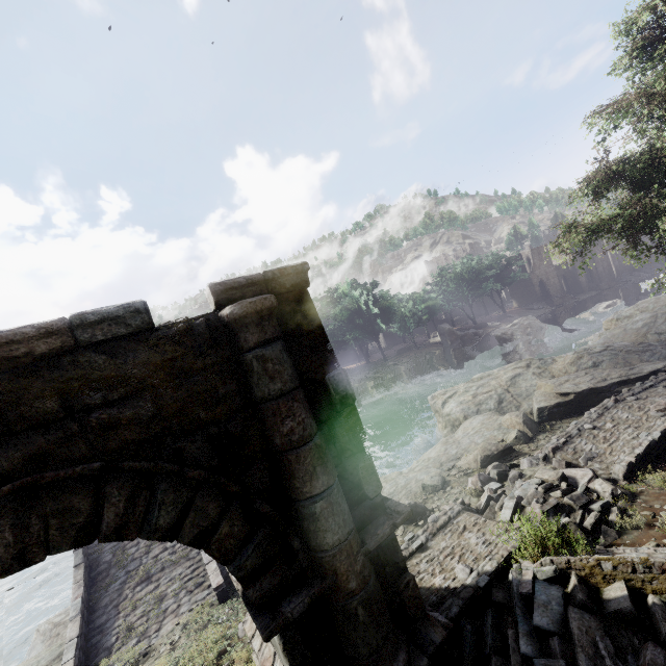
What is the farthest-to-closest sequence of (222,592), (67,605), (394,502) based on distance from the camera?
(67,605), (222,592), (394,502)

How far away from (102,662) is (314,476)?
10.7 m

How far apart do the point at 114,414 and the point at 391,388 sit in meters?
33.9

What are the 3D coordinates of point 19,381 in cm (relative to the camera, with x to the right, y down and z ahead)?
(-286, 44, 304)

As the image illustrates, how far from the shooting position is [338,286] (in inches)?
1912

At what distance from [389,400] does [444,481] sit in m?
22.4

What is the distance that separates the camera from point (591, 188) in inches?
504

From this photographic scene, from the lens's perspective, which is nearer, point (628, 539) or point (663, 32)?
point (628, 539)

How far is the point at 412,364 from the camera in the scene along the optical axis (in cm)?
4319

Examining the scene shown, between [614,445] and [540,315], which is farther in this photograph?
[540,315]

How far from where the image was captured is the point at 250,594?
370 cm

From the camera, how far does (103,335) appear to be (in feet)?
11.1

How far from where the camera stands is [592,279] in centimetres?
6594

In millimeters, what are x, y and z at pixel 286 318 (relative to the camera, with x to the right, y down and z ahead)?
(-621, -188, 4465)

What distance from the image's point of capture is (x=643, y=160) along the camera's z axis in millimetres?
11688

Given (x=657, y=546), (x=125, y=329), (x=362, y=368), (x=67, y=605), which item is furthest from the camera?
(x=362, y=368)

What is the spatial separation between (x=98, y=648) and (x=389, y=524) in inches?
435

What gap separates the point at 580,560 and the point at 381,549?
3258 mm

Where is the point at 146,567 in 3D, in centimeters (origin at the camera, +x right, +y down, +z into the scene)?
(-664, 835, 1184)

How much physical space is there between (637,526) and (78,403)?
9.03 m

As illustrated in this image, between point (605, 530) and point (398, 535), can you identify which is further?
point (398, 535)

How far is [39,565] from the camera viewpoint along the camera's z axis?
19672 mm

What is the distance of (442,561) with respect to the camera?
6566 millimetres
